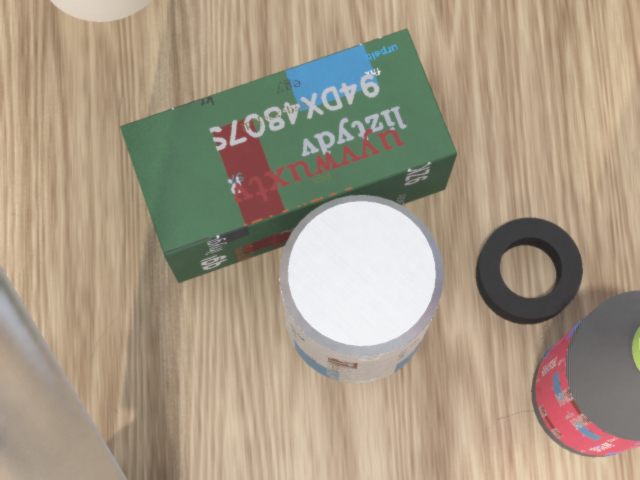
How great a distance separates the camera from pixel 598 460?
2.330 feet

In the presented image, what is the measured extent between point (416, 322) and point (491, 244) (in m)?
0.116

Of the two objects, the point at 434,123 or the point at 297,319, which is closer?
the point at 297,319

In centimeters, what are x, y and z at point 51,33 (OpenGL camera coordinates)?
(-14.8, 11.4, -76.2)

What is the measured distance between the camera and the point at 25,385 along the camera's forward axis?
29.5 centimetres

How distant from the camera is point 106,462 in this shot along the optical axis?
0.406 meters

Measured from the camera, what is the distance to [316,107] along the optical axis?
26.74 inches

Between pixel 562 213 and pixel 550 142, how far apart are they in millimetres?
40

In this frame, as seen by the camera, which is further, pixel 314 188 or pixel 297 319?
pixel 314 188

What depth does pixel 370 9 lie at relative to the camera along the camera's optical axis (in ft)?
2.509

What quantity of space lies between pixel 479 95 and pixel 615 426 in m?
0.229

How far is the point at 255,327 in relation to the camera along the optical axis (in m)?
0.726

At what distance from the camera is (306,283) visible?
24.36 inches

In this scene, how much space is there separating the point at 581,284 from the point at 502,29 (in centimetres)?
14.8

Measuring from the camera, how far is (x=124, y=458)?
0.711 meters

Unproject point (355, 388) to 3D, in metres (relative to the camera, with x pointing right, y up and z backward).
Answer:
(0.018, -0.077, -0.719)
